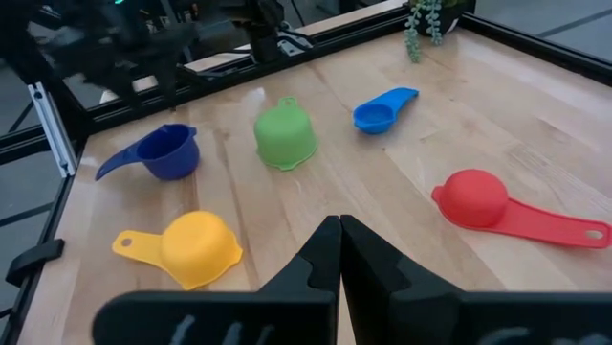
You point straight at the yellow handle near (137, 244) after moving 0.195 m left and 0.132 m down.
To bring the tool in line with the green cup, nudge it left.
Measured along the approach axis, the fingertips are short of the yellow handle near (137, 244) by 0.189 m.
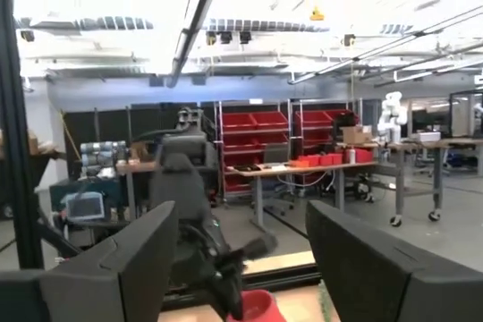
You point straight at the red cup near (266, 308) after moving 0.059 m right and 0.252 m down.
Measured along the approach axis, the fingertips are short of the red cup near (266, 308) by 0.188 m.
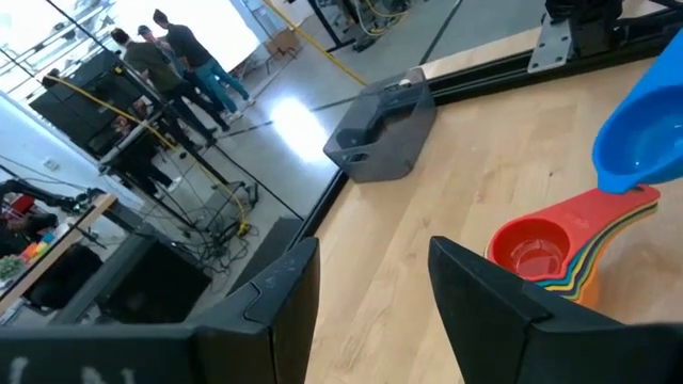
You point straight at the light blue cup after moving 0.146 m right and 0.021 m up.
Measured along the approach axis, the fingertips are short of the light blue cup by 0.084 m.
